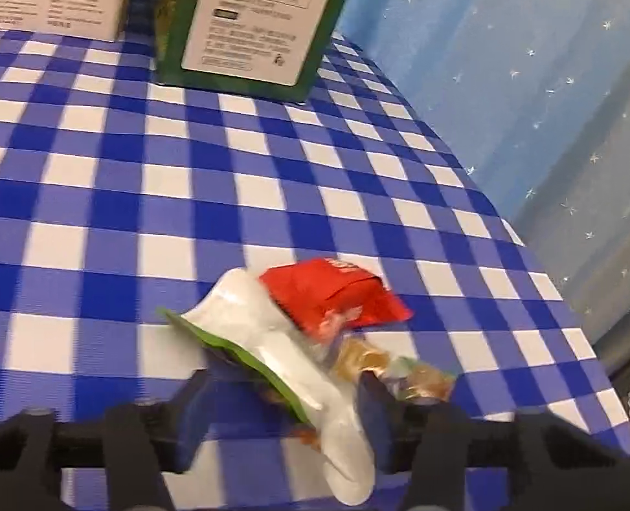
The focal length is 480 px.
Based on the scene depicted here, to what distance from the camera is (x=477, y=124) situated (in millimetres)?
754

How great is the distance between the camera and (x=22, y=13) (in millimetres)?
324

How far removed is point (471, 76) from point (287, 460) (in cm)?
68.4

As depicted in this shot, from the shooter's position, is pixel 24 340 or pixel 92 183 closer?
pixel 24 340

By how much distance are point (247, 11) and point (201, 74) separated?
0.06 m

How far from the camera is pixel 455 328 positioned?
26.9 cm

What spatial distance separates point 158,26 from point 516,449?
40.9 cm

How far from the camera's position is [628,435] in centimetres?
25.9

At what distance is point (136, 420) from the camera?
86 millimetres

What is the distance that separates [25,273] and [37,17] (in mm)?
282

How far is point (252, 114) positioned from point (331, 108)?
3.50 inches

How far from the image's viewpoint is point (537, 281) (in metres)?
0.34

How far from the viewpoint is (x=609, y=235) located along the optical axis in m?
0.84

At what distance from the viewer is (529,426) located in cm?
8.5

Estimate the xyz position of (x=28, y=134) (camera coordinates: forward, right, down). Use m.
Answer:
(0.244, -0.168, -0.073)

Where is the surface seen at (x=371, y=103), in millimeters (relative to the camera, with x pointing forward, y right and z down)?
(453, 56, -148)

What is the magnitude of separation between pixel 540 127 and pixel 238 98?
63.3cm

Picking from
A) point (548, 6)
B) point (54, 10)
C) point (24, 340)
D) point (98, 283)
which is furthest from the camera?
point (548, 6)

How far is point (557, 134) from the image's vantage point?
2.582 feet

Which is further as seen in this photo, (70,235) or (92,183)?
(92,183)

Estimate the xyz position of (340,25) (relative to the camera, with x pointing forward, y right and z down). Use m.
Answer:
(0.652, 0.040, -0.337)

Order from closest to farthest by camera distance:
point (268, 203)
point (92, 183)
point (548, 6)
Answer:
1. point (92, 183)
2. point (268, 203)
3. point (548, 6)

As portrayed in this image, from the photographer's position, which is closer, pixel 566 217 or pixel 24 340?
pixel 24 340
